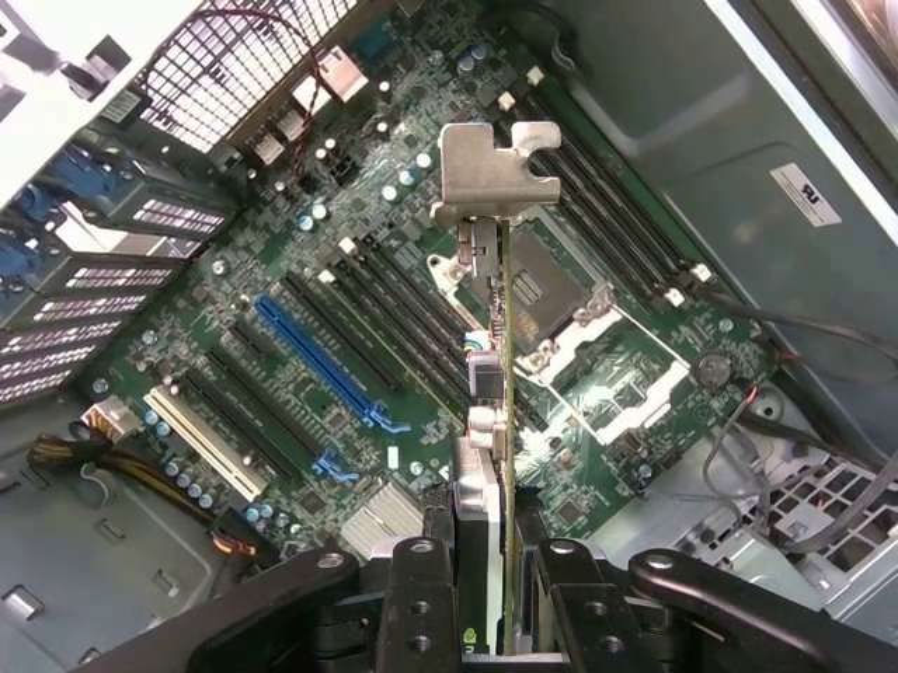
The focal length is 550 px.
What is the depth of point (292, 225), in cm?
31.4
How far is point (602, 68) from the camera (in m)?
0.270
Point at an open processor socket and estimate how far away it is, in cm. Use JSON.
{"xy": [567, 324], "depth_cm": 32.3}
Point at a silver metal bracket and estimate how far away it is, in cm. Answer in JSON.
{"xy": [488, 168], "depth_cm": 12.8}
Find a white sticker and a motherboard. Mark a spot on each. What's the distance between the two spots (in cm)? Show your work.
White sticker: at (803, 192), depth ≈ 21.5 cm
Motherboard: at (281, 253), depth ≈ 31.6 cm
Gap across the image ≈ 23.5 cm
Depth gap = 31.6 - 21.5 = 10.1 cm
Straight-line distance = √(gap across the image² + depth gap²) = √(23.5² + 10.1²) = 25.6 cm
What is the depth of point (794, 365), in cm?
33.5
